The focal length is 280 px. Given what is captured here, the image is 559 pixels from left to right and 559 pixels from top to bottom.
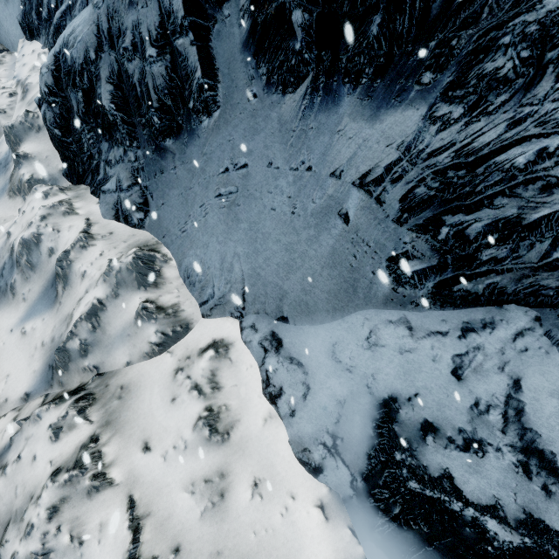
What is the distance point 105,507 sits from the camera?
310 centimetres

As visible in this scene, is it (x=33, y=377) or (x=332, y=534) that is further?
(x=33, y=377)

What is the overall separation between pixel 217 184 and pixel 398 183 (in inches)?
113

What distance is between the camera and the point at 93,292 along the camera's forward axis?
4.49m

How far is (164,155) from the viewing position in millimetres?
5281

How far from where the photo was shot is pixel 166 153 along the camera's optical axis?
17.3 feet

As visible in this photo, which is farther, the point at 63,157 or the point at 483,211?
the point at 63,157

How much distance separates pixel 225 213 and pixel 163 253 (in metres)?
1.35

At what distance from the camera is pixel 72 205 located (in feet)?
18.8

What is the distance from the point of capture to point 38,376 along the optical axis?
460 centimetres

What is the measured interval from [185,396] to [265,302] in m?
1.63

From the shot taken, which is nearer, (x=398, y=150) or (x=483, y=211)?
(x=483, y=211)

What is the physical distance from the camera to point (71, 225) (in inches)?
213

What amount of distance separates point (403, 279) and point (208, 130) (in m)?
4.15

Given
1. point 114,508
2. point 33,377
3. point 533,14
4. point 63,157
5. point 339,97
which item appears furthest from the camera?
point 63,157

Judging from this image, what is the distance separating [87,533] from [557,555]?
14.1 ft

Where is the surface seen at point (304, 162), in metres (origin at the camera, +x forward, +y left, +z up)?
(4.12, -0.37, 1.72)

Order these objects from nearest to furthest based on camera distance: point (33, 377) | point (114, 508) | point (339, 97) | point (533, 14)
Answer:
point (533, 14) < point (114, 508) < point (339, 97) < point (33, 377)

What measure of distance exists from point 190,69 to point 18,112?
8.41 metres

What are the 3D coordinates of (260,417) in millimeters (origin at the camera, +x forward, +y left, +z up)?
(3553, 239, -1749)

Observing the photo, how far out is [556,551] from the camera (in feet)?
7.12

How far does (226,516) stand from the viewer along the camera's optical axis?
3.05 metres

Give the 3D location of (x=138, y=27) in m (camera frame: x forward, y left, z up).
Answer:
(5.27, 2.66, 4.75)
